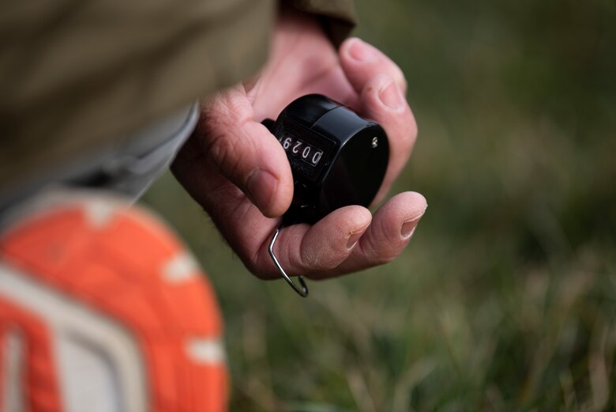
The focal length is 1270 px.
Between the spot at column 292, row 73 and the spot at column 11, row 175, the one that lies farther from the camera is the spot at column 292, row 73.
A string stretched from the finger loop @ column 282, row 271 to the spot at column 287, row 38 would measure eleven centimetres.
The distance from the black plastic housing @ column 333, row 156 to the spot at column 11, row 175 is fourteen centimetres.
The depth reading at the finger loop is forty-eight centimetres.
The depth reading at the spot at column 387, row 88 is fifty-two centimetres.
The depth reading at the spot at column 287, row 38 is fifty-four centimetres.
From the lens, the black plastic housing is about forty-eight centimetres away.
